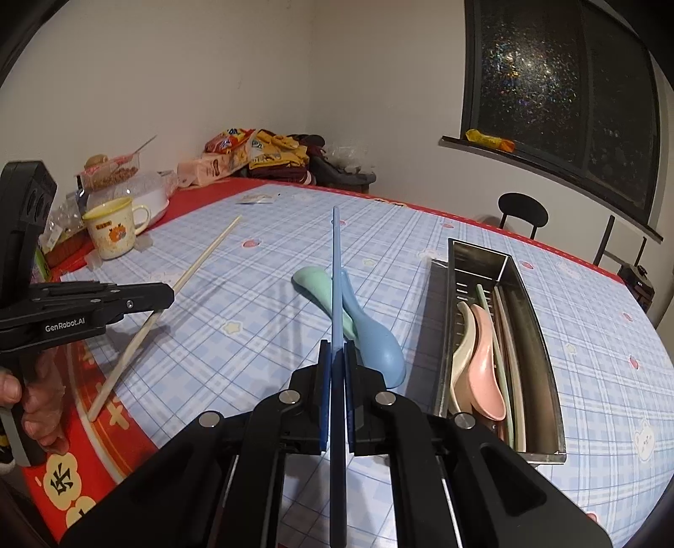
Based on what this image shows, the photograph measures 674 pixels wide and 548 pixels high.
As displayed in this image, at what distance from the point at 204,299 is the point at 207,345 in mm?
69

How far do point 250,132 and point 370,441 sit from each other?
3.245ft

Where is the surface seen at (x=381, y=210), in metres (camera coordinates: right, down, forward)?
(0.099, -0.148, 0.530)

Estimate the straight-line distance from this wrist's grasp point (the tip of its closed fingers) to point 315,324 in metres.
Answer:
0.107

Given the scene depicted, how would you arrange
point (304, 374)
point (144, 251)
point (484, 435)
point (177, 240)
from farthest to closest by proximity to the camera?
point (177, 240) > point (144, 251) > point (304, 374) > point (484, 435)

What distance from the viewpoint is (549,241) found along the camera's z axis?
1.002 metres

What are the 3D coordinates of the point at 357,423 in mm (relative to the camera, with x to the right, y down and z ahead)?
(7, 44, 72)

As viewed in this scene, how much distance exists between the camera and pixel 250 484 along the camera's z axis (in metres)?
0.044

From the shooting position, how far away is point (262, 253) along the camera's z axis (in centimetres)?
34.6

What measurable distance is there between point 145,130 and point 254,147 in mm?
480

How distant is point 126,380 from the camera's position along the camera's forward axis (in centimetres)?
15.4

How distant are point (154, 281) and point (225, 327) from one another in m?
0.147

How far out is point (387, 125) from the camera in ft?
3.702

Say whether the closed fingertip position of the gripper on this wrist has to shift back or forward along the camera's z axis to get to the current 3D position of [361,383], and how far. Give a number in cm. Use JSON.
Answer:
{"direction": "back", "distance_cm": 3.9}

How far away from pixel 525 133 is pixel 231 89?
4.580 ft

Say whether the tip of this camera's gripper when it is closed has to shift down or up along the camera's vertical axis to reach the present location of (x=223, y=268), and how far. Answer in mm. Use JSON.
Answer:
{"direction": "up", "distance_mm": 52}

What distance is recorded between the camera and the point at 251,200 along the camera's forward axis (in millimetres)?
539

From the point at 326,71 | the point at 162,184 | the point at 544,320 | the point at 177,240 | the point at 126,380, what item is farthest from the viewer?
the point at 326,71

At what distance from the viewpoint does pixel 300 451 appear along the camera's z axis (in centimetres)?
6.8

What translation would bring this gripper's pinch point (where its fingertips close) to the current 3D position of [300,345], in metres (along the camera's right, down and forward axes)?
(-0.030, 0.018, 0.084)

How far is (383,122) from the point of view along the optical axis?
3.700ft

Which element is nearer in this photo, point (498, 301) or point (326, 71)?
point (498, 301)

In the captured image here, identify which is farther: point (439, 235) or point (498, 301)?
point (439, 235)

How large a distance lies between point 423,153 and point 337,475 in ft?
4.391

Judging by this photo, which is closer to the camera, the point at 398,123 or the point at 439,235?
the point at 439,235

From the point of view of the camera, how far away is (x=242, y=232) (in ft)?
1.327

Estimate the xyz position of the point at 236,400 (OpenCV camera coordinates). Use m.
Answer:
(-0.070, 0.085, 0.162)
